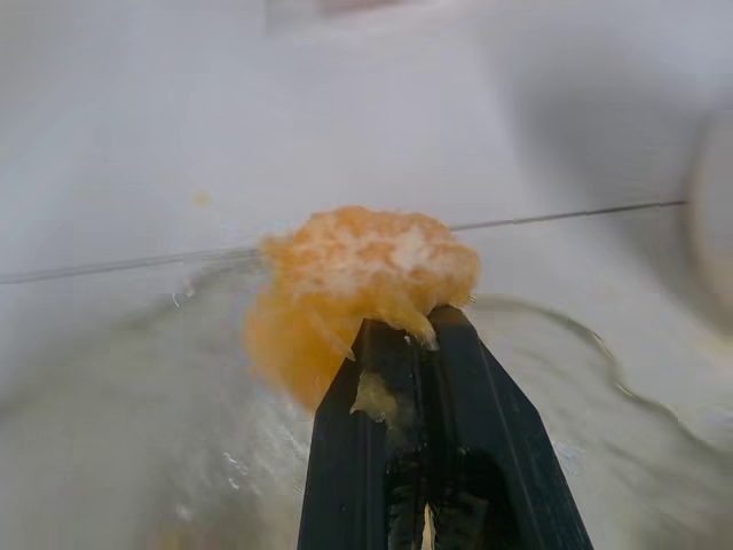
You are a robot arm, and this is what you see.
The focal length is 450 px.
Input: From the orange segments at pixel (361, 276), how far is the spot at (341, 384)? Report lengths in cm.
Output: 2.3
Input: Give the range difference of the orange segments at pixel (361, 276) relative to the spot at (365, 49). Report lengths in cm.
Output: -19.5
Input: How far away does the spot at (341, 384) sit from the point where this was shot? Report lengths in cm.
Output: 6.9
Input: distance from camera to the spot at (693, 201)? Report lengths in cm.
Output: 22.0
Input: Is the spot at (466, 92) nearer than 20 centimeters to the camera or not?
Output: no
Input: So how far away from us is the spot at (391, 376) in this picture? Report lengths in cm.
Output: 6.9
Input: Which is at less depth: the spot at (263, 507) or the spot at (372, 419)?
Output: spot at (372, 419)
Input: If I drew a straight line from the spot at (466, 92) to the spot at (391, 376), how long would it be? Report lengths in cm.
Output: 23.7
